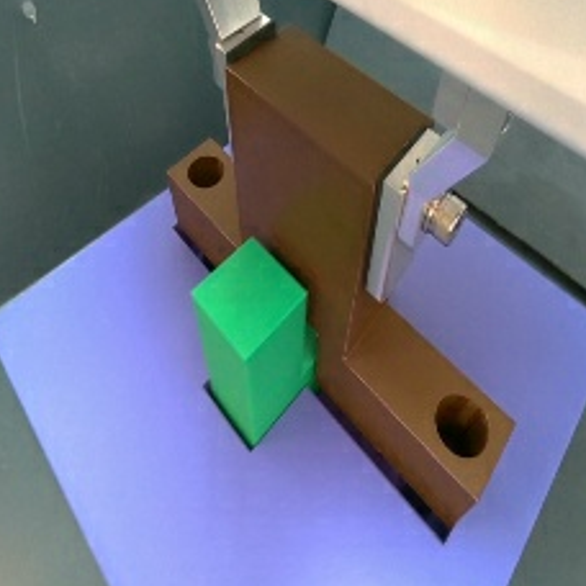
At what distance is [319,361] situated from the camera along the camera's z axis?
17.8 cm

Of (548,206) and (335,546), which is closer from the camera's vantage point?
(335,546)

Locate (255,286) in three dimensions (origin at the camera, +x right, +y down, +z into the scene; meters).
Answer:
(-0.014, -0.002, 0.146)

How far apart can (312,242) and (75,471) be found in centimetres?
12.2

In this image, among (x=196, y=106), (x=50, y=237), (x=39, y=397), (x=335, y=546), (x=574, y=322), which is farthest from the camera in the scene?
(x=196, y=106)

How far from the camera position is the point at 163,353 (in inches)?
7.60

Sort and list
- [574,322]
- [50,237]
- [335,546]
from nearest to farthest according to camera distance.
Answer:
[335,546], [574,322], [50,237]

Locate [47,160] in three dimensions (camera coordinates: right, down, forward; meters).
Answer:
(-0.163, -0.066, 0.264)

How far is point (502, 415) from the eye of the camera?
15.1 centimetres

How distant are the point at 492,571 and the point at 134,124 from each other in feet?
0.975

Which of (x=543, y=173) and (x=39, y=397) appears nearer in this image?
(x=39, y=397)

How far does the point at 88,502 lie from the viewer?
0.160 meters

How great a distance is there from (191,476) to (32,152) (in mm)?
200

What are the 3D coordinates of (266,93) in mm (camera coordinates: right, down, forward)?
(-8, -45, 121)

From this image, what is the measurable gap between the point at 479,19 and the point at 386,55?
0.316 metres

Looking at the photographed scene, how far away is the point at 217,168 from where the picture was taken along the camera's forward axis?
0.216m

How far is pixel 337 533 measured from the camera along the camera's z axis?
0.518ft

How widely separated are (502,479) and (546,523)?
0.239 ft

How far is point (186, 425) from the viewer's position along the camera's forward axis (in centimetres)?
17.7

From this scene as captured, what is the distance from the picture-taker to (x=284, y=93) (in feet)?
0.397

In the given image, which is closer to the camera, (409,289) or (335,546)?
(335,546)

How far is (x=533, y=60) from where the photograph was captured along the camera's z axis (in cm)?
6.2

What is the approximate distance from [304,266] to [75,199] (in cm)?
21.3
